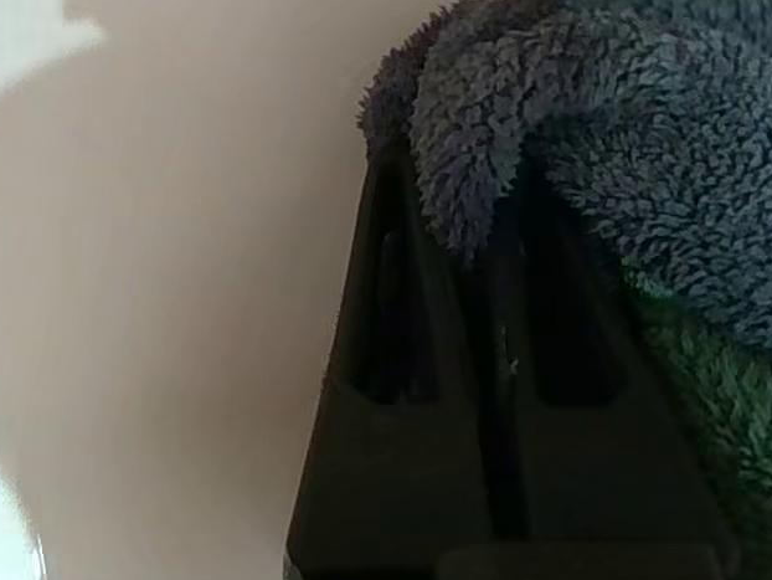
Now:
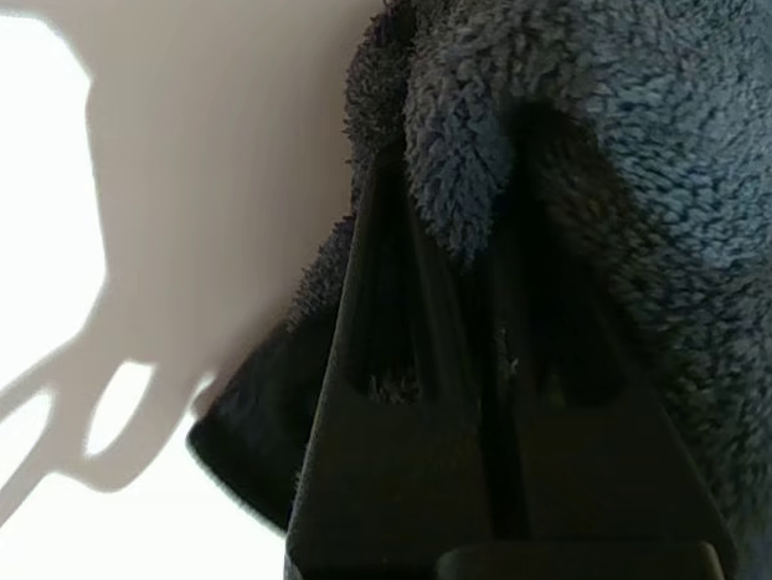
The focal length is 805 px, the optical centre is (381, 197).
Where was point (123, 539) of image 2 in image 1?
out of view
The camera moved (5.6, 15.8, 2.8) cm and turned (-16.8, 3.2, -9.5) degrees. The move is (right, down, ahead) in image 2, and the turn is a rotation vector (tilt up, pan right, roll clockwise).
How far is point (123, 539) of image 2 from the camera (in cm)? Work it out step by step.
In image 1: out of view, so can't triangulate
Depth by eye ≈ 16.7 cm
